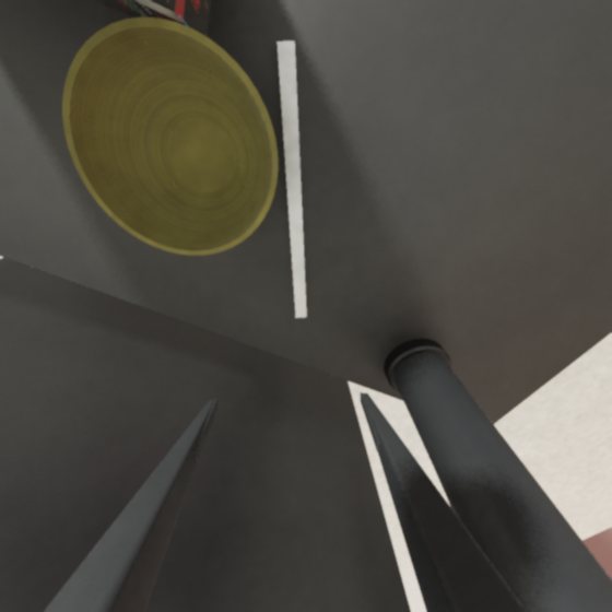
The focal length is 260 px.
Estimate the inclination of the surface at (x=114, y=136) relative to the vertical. 30°
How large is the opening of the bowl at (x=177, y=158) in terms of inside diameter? 13.2 cm
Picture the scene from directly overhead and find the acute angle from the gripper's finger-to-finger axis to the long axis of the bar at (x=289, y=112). 89°
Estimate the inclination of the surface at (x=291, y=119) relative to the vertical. 90°
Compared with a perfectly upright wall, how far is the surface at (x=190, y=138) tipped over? 90°
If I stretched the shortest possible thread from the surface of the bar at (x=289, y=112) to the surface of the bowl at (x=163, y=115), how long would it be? 2.5 cm
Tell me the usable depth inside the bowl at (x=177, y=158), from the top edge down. 6.4 cm
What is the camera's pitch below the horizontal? 60°
